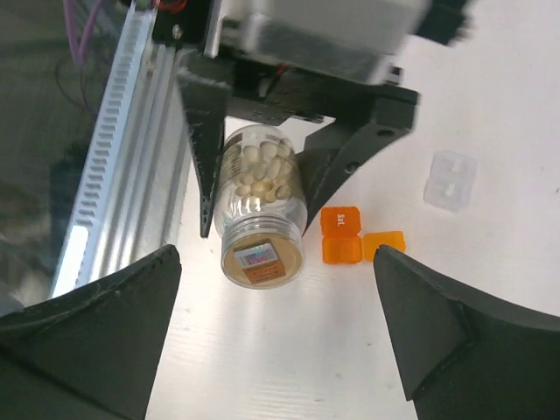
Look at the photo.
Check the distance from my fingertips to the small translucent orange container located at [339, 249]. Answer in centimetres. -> I estimate 20.2 cm.
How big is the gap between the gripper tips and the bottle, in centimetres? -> It measures 2.5 cm.
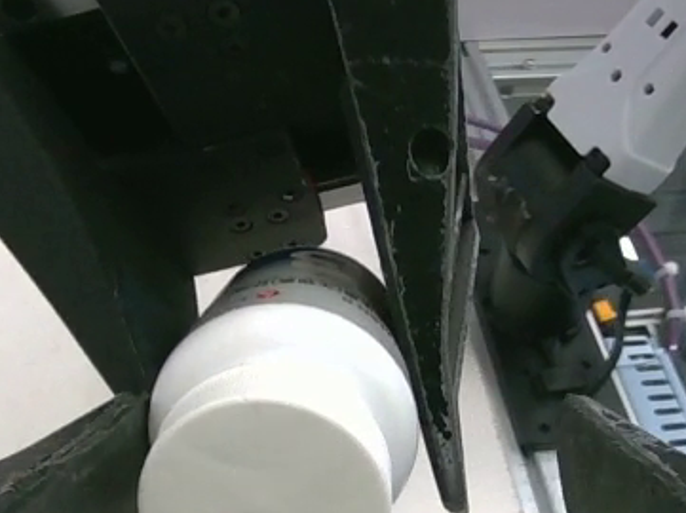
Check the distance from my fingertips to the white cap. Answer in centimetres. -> I estimate 4.2 cm.
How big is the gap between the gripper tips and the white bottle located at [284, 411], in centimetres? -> It measures 4.5 cm.
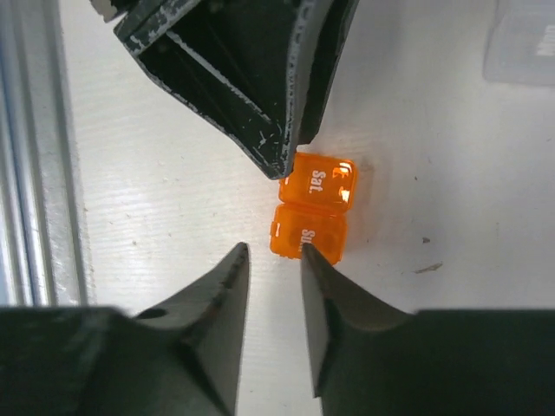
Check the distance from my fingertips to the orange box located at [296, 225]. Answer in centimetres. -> I estimate 3.7 cm.
